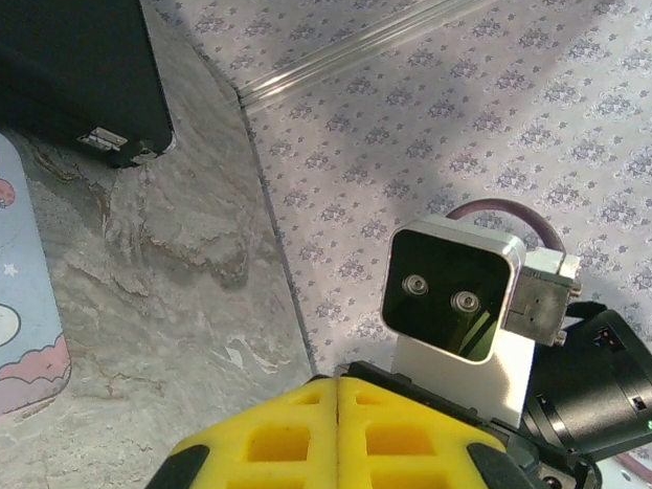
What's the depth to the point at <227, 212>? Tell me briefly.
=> It's about 58.3 cm away.
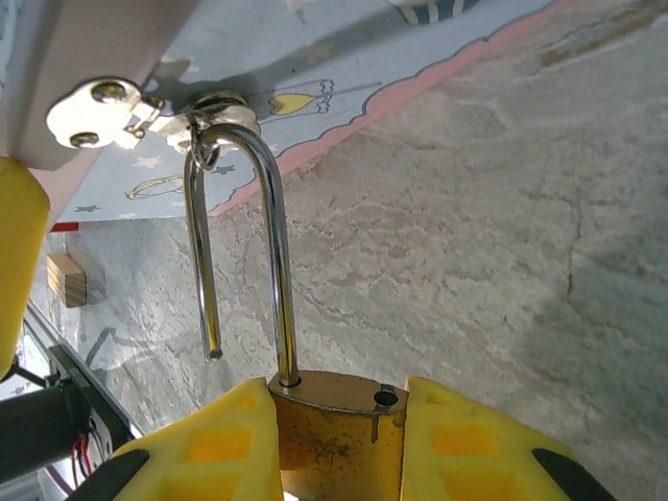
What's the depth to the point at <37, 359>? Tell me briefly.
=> It's about 51.4 cm away.
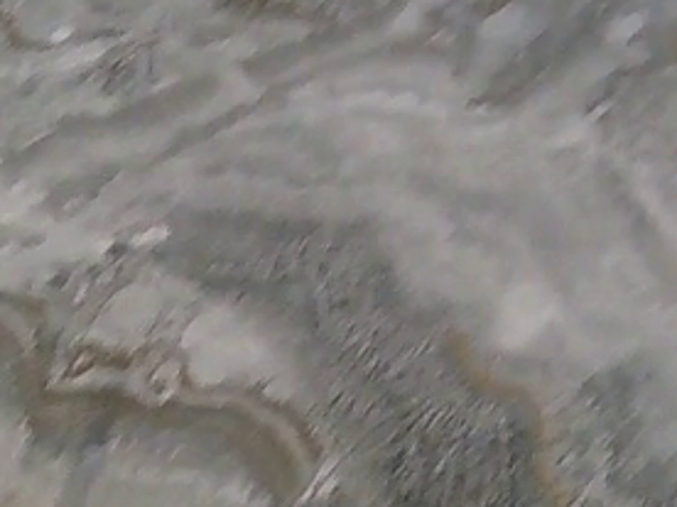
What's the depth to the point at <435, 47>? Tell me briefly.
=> It's about 21.3 cm away.
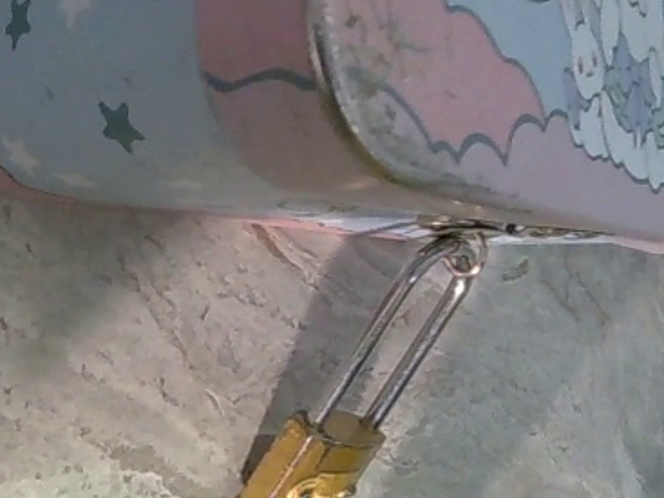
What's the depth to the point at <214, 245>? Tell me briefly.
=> It's about 14.9 cm away.
